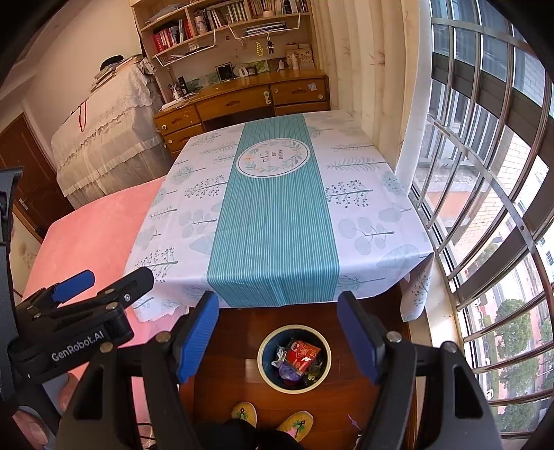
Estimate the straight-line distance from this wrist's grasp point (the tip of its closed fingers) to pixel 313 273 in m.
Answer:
0.218

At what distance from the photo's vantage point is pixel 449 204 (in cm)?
110.7

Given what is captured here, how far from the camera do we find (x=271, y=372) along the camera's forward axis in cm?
66.3

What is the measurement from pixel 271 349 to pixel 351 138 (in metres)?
0.760

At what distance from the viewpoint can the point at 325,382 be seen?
2.389ft

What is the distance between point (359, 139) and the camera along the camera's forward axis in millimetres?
553

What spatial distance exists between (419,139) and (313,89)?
0.898 meters

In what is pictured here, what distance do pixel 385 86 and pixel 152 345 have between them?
1.956 feet

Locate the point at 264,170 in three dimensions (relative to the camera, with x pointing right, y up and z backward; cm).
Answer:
(-3.2, 17.1, -51.9)

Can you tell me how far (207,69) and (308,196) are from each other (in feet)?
5.412

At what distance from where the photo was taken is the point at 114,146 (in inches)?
45.14

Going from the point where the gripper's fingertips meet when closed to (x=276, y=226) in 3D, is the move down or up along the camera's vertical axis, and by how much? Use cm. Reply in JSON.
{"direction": "up", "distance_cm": 5.9}

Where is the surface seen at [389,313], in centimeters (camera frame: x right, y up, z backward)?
(51.6, -34.6, -84.3)

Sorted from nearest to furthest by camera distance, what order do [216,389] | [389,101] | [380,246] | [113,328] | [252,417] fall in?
[113,328], [380,246], [389,101], [252,417], [216,389]

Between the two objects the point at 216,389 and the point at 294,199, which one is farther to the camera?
the point at 216,389

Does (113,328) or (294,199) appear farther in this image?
(294,199)

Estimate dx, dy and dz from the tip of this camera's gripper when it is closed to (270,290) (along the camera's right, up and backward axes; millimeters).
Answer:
(-14, -58, -250)

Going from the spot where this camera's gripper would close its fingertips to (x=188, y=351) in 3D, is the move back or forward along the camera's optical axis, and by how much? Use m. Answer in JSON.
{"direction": "back", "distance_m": 0.054}

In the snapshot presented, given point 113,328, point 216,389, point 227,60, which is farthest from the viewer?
point 227,60

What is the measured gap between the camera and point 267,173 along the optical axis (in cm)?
50.8

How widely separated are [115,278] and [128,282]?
65.4 centimetres

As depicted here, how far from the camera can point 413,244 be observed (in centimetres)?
32.6

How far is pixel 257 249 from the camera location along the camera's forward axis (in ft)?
1.242

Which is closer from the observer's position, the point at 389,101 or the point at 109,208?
the point at 389,101

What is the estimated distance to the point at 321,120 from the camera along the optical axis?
0.659 metres

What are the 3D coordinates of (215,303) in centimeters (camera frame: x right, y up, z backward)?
(-3.6, -3.8, -11.5)

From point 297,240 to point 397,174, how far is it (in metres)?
0.366
